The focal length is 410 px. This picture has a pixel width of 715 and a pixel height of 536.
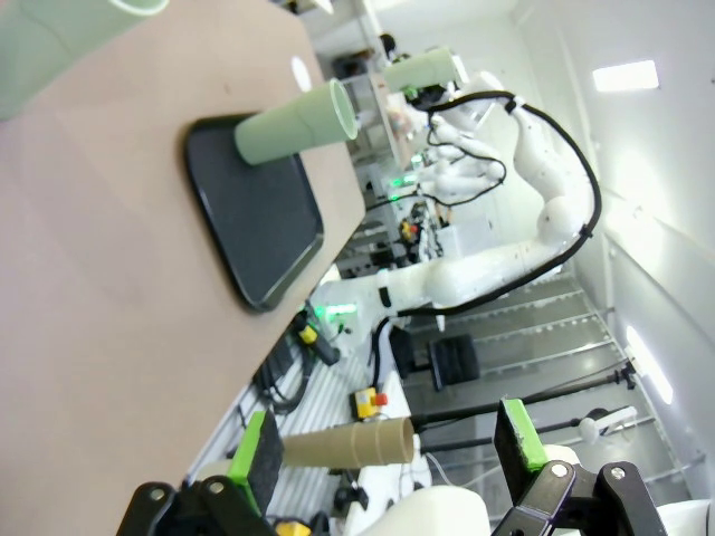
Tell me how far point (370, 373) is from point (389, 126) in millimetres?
1412

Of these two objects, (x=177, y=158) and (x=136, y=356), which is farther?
(x=177, y=158)

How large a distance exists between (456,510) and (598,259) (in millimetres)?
4836

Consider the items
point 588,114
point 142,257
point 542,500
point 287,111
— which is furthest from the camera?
point 588,114

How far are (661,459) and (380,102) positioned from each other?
3.541 metres

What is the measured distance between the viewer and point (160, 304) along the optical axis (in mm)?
357

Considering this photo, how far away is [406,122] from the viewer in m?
2.179

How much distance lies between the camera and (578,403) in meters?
3.222

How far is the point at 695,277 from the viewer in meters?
2.386

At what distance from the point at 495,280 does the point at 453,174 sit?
1.713 meters

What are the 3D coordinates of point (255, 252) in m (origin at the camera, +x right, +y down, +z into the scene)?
(-0.139, -0.029, 0.542)

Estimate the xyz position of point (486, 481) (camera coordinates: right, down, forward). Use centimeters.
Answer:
(105.7, 169.7, 291.6)

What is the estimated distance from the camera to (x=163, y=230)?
1.248 ft

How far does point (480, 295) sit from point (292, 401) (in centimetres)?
50.7

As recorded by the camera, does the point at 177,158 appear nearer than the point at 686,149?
Yes

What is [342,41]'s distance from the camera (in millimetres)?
3840

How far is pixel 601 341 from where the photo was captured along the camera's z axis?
12.881ft

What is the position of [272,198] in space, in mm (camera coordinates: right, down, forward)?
(-134, -120, 624)

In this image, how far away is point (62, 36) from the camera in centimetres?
15.5

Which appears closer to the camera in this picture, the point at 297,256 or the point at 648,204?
the point at 297,256

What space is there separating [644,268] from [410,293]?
11.155 ft

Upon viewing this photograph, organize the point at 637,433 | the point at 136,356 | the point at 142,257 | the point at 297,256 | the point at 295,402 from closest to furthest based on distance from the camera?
the point at 136,356, the point at 142,257, the point at 297,256, the point at 295,402, the point at 637,433

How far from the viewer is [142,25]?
14.68 inches
